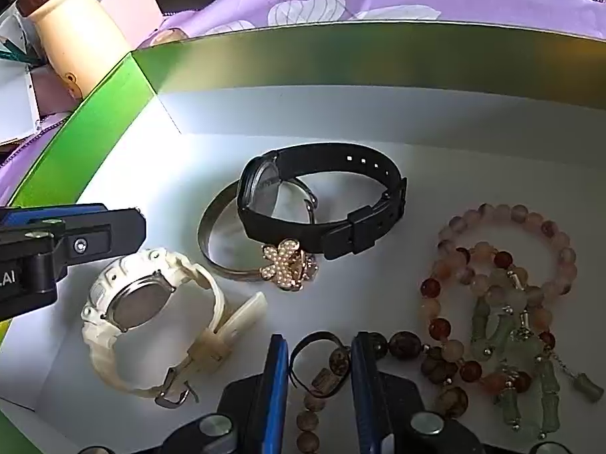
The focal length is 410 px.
Q1. Determine the bigger item in real life: the black watch seen at 263,176 or the gold brooch.
A1. The black watch.

Q2. In the image, should the gold brooch move up or down to reach the black watch seen at 263,176?
A2. Up.

Q3. Moving the black watch seen at 263,176 horizontally to reach the cream watch seen at 133,288: right or left?
A3. Left.

